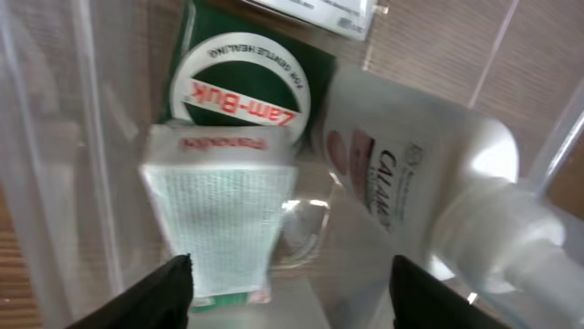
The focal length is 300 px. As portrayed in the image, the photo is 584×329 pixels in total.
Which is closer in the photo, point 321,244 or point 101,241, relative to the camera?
point 101,241

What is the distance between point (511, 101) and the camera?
21.5cm

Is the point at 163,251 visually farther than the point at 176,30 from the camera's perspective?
Yes

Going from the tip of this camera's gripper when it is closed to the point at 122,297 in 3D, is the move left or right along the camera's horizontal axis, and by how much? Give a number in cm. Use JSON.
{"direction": "left", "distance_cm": 3.7}

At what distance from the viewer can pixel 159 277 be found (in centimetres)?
7.5

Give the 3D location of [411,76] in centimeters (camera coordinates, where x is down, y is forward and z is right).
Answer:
(-5.3, 17.7, 7.1)

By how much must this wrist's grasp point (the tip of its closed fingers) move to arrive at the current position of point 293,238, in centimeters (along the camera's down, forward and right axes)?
(1.6, 10.7, 0.2)

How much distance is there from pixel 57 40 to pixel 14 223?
3.61 inches

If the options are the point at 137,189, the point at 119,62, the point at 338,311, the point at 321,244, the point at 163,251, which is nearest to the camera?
the point at 119,62

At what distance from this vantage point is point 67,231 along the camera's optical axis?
152 millimetres

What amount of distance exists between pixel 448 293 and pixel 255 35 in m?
0.099

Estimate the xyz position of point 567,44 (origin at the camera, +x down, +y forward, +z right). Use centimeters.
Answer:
(-8.5, 20.7, 19.4)

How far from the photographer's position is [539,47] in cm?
20.0

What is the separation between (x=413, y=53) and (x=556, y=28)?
114mm

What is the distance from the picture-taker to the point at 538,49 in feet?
0.658

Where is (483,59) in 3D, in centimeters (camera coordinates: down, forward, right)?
(-6.8, 18.9, 12.3)

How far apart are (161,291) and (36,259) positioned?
0.428 ft

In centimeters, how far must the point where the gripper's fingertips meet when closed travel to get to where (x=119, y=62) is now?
11.2

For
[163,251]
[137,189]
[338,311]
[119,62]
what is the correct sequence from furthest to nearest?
1. [338,311]
2. [163,251]
3. [137,189]
4. [119,62]

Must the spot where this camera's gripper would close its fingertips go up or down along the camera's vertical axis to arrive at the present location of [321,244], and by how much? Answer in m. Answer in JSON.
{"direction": "down", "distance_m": 0.024}

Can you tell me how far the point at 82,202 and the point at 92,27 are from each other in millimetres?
84

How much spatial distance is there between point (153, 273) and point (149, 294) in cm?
1.0

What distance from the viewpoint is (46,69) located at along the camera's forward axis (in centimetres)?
11.9

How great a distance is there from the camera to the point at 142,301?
65 mm

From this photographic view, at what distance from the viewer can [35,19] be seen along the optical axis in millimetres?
112

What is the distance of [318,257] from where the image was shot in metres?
0.221

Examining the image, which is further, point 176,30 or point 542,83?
point 542,83
